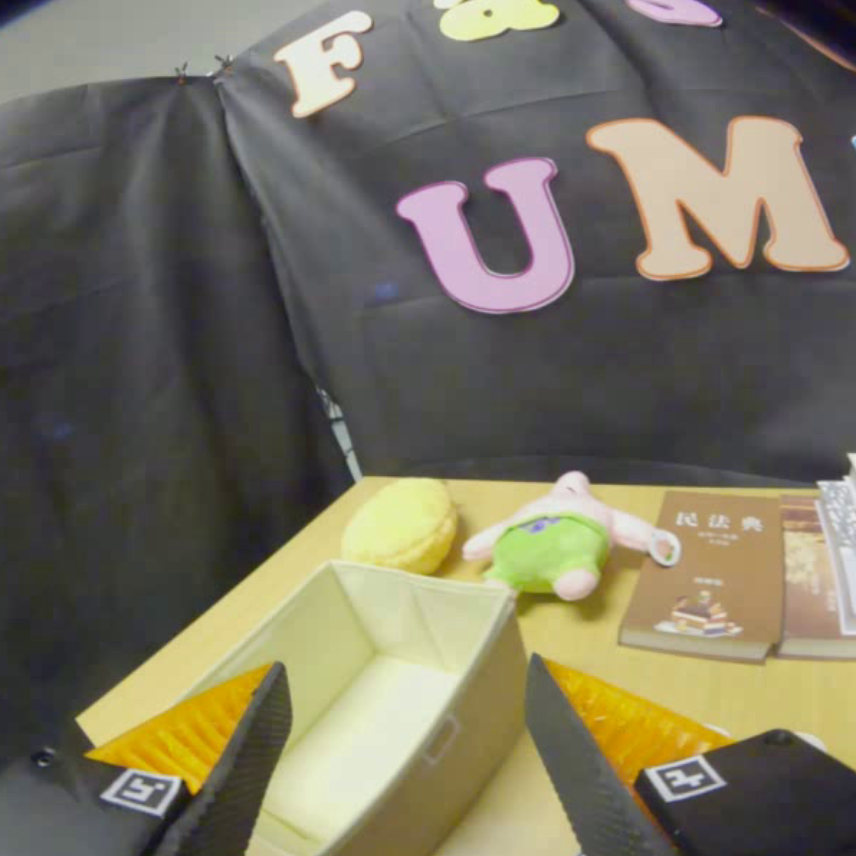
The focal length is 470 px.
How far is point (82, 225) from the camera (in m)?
0.575
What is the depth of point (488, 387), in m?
0.868
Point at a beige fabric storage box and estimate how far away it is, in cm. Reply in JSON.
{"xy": [471, 699], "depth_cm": 27.8}
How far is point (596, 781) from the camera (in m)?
0.075
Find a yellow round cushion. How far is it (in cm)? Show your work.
Pixel: (399, 525)
Opposite edges: (355, 512), (458, 533)
Size in the image = √((458 - 355)² + (533 - 512)²) = 105 px
Physical size ≈ 14.7 cm
Depth = focal length · physical size / size in the image = 470 · 14.7 / 105 = 65.8 cm
